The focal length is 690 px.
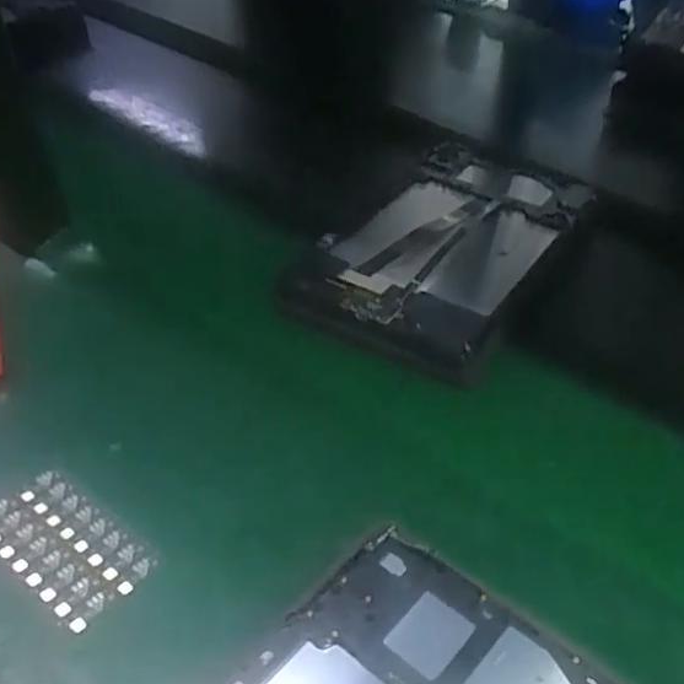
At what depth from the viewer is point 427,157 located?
0.628 meters

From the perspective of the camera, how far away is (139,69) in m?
0.989

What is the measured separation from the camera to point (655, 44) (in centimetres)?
79.5

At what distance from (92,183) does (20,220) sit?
12.2cm

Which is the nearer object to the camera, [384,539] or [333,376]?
[384,539]

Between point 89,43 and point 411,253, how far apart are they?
68.5cm

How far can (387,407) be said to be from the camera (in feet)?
1.501

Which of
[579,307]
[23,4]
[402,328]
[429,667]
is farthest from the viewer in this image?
[23,4]

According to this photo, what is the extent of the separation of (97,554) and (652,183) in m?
0.716

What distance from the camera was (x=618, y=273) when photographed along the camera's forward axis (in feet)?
1.721

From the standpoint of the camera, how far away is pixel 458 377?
0.449 meters

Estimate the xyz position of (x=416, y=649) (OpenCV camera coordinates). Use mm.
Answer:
(32, 129, 276)

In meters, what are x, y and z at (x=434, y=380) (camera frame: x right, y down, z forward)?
(0.062, 0.026, 0.454)

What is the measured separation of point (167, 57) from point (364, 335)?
62.5 cm

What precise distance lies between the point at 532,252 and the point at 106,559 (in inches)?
14.14

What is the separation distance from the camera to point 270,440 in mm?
511

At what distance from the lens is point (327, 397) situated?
0.481 metres

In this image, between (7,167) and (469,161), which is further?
(7,167)

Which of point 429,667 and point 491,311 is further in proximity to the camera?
point 491,311

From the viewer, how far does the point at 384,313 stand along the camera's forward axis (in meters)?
0.462

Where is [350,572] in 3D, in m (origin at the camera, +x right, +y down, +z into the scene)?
(0.004, 0.104, 0.305)

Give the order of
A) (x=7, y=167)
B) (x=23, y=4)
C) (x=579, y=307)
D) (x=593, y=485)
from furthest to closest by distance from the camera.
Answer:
(x=23, y=4) > (x=7, y=167) > (x=579, y=307) > (x=593, y=485)

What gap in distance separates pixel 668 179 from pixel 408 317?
50.9 centimetres
